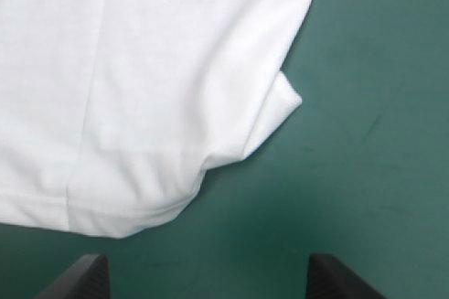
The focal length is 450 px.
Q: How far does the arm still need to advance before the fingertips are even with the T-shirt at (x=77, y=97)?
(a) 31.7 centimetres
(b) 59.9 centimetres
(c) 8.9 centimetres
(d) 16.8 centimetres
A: (d) 16.8 centimetres
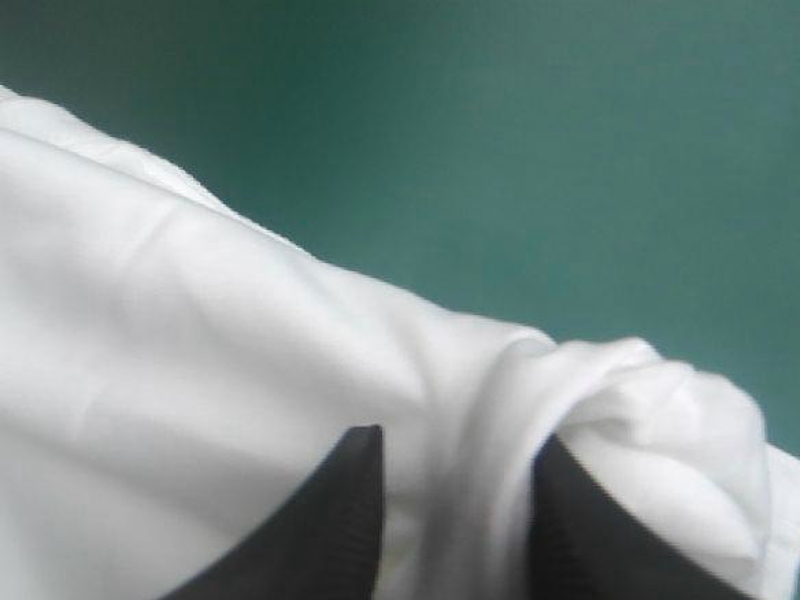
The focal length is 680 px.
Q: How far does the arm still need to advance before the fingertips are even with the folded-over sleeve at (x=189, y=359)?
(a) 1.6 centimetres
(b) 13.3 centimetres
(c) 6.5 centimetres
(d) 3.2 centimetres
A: (d) 3.2 centimetres
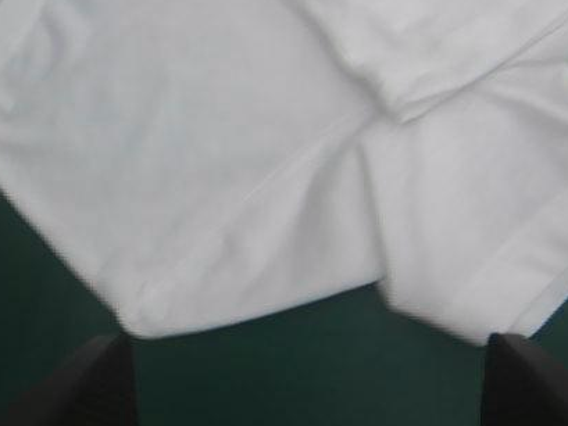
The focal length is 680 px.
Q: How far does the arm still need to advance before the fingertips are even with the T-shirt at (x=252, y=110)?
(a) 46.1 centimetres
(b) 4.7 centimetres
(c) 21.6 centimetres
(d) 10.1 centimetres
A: (c) 21.6 centimetres
